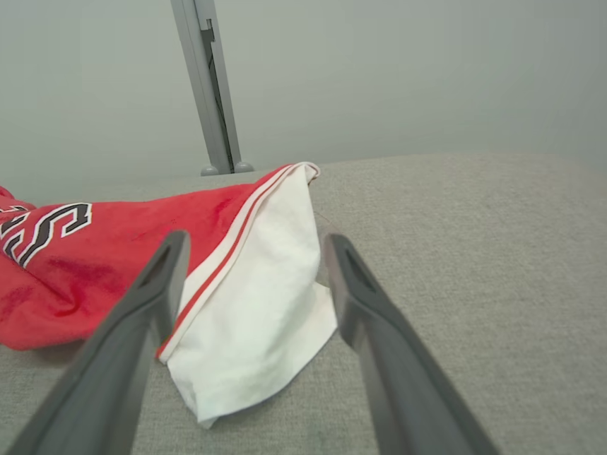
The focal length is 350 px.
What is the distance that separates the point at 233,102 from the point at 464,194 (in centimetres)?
44.8

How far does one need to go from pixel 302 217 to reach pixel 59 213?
0.152 meters

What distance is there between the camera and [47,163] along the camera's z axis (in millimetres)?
659

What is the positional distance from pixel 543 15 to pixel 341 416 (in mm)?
673

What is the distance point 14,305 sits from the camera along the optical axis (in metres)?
0.176

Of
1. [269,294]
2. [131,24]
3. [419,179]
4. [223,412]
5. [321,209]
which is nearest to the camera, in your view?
[223,412]

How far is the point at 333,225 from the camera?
0.284m

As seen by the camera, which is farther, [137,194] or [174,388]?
[137,194]

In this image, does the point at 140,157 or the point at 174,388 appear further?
the point at 140,157

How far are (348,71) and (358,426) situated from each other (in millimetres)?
564

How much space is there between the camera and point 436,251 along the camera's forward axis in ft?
0.839

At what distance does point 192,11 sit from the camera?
1.748 ft

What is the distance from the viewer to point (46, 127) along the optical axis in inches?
24.23

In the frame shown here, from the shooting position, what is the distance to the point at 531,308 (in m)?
0.214

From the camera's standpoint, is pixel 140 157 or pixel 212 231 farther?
pixel 140 157

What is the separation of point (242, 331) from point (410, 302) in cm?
10.8

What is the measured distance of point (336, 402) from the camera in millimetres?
171

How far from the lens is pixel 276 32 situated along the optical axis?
55.5 centimetres

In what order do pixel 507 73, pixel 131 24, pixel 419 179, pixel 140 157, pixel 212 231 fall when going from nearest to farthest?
pixel 212 231 < pixel 419 179 < pixel 131 24 < pixel 507 73 < pixel 140 157

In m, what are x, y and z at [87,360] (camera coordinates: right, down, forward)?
(-0.041, 0.025, 0.061)

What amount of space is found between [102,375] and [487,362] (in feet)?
0.615

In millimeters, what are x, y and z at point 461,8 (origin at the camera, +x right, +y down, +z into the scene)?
(242, -338, 550)

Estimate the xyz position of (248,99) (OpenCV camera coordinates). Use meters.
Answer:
(-0.100, -0.232, 0.616)
